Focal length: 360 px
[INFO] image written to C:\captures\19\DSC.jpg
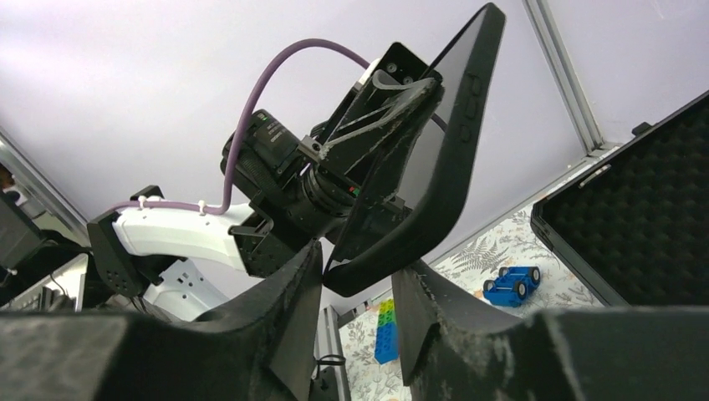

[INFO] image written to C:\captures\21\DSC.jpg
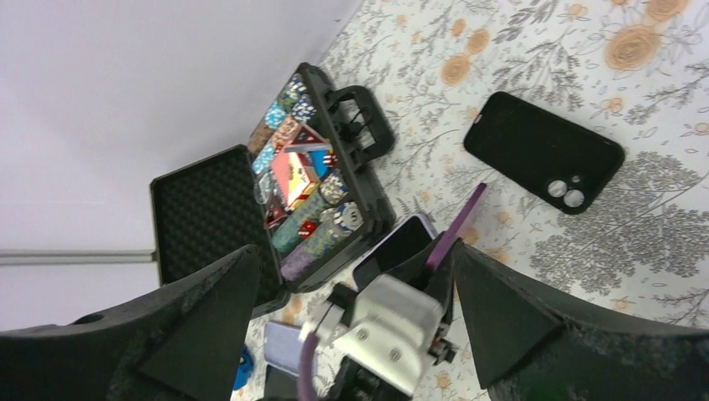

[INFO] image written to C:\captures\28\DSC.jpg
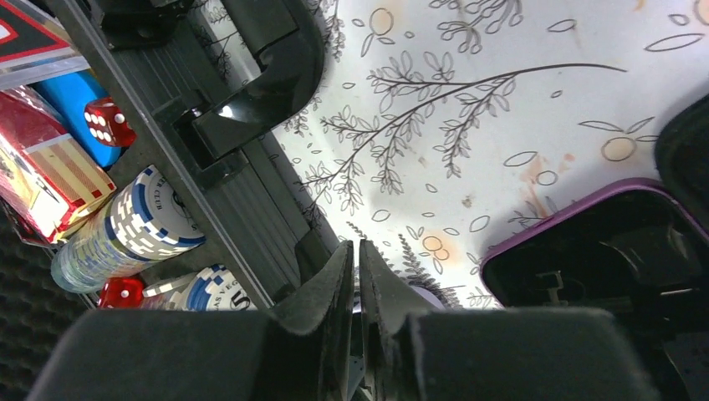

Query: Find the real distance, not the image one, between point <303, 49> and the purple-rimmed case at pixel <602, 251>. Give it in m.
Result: 0.128
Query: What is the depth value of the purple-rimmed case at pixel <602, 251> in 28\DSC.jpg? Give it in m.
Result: 0.122
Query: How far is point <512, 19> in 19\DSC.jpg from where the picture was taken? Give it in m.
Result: 0.751
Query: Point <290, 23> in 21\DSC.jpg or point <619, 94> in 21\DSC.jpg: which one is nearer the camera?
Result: point <619, 94> in 21\DSC.jpg
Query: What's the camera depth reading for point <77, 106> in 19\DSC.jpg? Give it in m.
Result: 0.682
